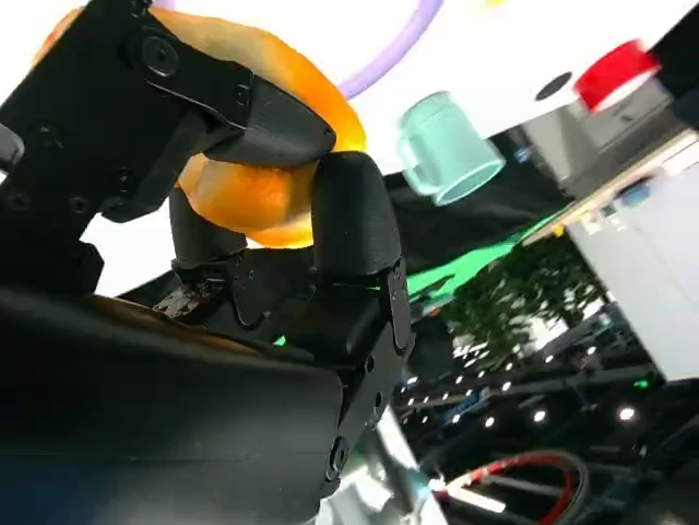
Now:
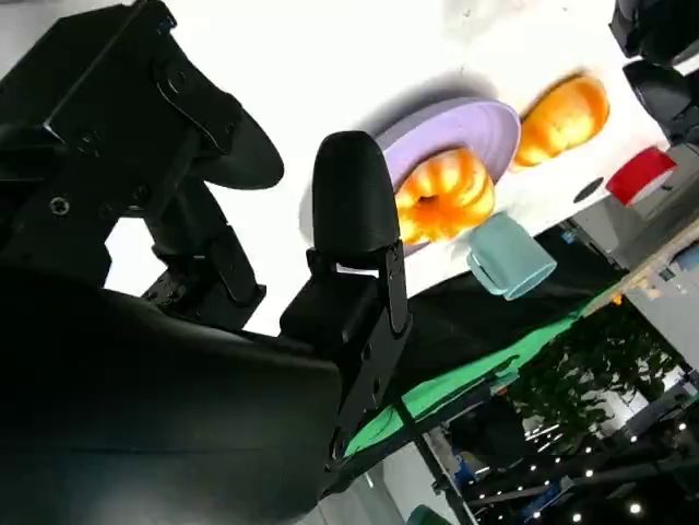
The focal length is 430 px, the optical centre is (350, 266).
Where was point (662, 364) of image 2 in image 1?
[586, 295]
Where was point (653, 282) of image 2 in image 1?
[595, 216]
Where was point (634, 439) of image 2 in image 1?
[549, 359]
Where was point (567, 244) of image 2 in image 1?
[518, 163]
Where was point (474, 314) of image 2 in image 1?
[411, 228]
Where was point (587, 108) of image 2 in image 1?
out of view
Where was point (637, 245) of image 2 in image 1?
[587, 176]
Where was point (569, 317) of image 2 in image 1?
[510, 240]
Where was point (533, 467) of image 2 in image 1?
[459, 379]
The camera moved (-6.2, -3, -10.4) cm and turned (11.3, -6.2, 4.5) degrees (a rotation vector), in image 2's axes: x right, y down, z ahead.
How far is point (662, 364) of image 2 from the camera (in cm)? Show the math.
Same point in image 1: (586, 295)
Lens distortion: small
Without the rotation = (586, 295) rotated by (-11.3, 6.2, -4.5) degrees = (665, 365)
Parallax in x = 665 - 662 = 3 px, too small to triangulate
Depth ~ 367.1 cm
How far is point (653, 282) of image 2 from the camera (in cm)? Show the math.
Same point in image 1: (595, 216)
Lens distortion: small
Without the rotation = (595, 216) rotated by (-11.3, 6.2, -4.5) degrees = (657, 278)
Parallax in x = 657 - 653 = 4 px, too small to triangulate
Depth ~ 225.8 cm
